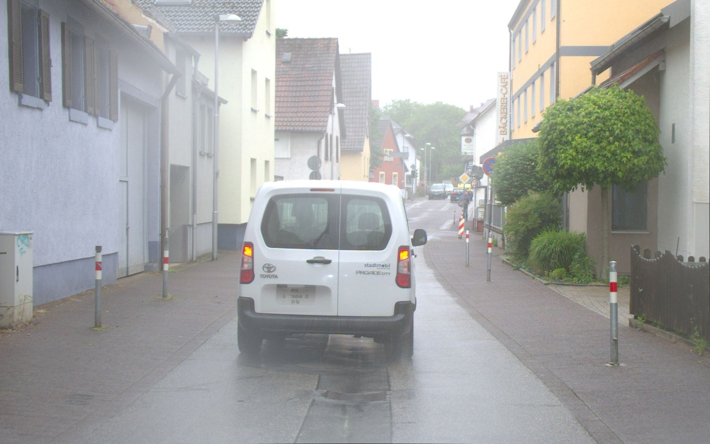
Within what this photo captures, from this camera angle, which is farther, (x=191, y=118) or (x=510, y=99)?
(x=510, y=99)

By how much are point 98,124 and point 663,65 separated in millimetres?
12540

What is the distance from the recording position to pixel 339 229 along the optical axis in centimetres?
1199

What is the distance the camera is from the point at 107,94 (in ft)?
67.3

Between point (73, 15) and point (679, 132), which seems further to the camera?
point (679, 132)

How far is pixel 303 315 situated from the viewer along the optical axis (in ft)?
39.3

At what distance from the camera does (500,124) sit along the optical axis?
69436 mm

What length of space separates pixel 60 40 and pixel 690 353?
955cm

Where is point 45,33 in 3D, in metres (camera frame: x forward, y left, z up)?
(16.73, 4.06, 2.41)

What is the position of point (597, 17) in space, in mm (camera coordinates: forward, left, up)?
(37922, -7341, 5946)

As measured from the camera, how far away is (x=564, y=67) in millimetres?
40843

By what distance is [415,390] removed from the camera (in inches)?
465

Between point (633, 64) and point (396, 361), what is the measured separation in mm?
21755

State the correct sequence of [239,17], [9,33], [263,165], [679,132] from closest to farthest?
[9,33]
[679,132]
[239,17]
[263,165]

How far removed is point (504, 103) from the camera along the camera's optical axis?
69.2 m

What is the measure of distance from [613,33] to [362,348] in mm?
27899

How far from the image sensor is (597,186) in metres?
25.5

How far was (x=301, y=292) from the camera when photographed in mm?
12013

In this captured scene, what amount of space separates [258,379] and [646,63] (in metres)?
20.8

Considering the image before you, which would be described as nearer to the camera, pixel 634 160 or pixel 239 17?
pixel 634 160

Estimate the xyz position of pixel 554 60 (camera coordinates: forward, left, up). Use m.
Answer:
(43.89, -6.98, 5.41)

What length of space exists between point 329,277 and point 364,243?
46cm

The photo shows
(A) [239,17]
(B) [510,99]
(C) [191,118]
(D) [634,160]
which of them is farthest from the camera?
(B) [510,99]
